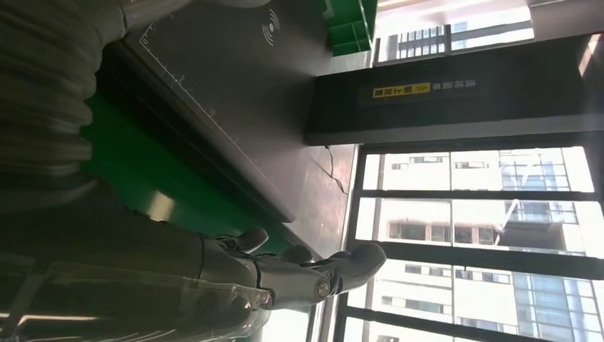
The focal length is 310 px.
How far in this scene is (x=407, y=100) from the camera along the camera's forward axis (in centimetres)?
48.7

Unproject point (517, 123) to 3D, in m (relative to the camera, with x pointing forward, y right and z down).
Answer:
(0.412, 0.293, -0.070)

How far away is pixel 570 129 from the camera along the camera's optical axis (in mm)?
397

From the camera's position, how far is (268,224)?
52.6 centimetres

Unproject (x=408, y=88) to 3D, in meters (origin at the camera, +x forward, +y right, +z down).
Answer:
(0.498, 0.175, -0.141)

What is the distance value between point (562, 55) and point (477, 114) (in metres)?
0.143

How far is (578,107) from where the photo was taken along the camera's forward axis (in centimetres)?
38.6

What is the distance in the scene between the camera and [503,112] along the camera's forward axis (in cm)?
41.9

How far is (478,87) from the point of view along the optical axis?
0.449 meters

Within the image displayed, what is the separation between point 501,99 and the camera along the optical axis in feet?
1.406

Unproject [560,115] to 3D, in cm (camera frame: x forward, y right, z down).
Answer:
(39.0, 33.3, -7.6)

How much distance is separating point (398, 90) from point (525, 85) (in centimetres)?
17.3

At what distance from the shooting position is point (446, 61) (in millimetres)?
492

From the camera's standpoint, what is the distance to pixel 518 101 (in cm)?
41.8
